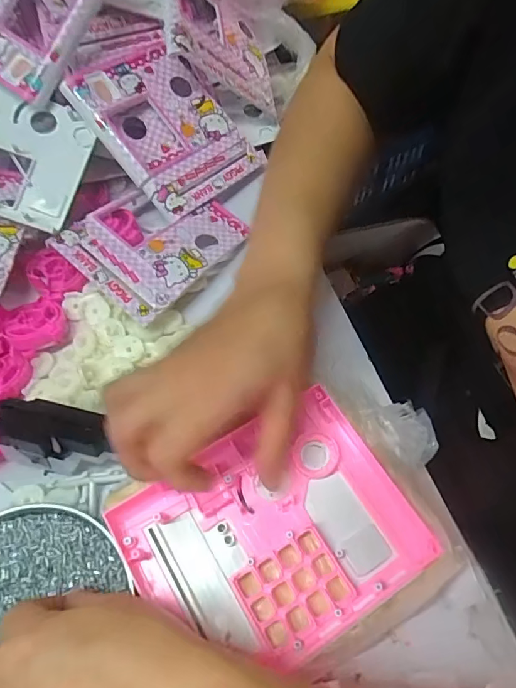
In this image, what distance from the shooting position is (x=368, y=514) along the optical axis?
11.23 inches

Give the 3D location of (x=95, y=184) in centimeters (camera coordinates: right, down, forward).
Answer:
(-15.3, -15.0, 45.4)

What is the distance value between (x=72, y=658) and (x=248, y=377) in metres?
0.148

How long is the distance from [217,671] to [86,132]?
1.367 ft

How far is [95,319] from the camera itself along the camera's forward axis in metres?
0.389

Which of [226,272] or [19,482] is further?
[226,272]

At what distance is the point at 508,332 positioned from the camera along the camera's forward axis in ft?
0.780

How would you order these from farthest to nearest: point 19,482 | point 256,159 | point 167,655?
point 256,159
point 19,482
point 167,655

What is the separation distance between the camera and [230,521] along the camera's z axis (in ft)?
0.938

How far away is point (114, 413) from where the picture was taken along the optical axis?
10.12 inches

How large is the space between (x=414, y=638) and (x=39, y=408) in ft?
0.969

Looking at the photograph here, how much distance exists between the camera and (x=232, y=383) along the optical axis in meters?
0.236

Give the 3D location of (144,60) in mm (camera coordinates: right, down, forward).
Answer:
(-101, -257, 441)

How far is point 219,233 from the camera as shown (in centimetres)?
42.1

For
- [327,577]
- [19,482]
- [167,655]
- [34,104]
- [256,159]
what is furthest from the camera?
[256,159]

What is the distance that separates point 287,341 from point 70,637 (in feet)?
0.564

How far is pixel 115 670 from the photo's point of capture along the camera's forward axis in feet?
0.620

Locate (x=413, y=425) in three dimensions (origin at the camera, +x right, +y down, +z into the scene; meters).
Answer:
(0.111, 0.059, 0.311)

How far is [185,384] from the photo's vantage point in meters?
0.246

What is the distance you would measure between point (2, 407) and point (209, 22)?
436 mm

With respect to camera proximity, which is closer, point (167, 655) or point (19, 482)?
point (167, 655)

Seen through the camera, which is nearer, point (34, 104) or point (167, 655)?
point (167, 655)

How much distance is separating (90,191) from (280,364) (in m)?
0.307
